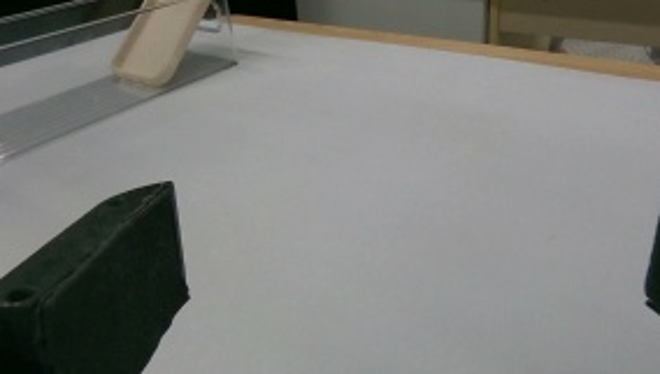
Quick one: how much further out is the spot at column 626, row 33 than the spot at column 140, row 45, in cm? 86.6cm
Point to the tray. column 26, row 124
